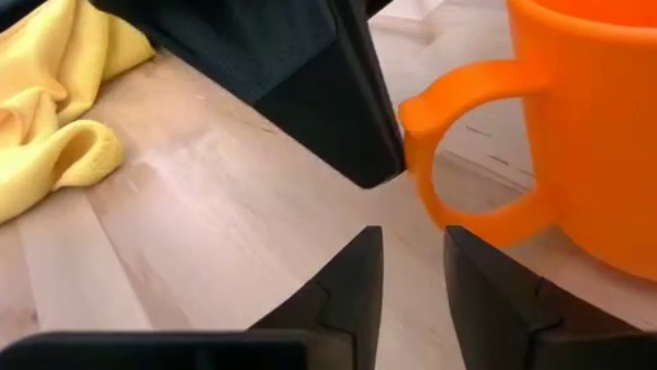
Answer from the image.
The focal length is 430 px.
Q: How far does the yellow cloth at (37, 73) sit from the gripper fingertips in cm? Round it. Number only.
A: 42
Q: Before grasping the orange mug at (656, 12), does the gripper need to go left?
A: no
Q: Compute the depth of the handle at (488, 81) in camera coordinates. I need it in cm. Round it. Number only.
A: 10
Q: Tool tip moves 2 cm along its heading. Still short of the orange mug at (656, 12) afterwards?
A: yes
Q: Camera frame question: should the TCP go up or down to point at the orange mug at (656, 12)?
A: up
Q: Does the ray from the fingers go within 1.9 cm of the handle at (488, 81)?
A: no
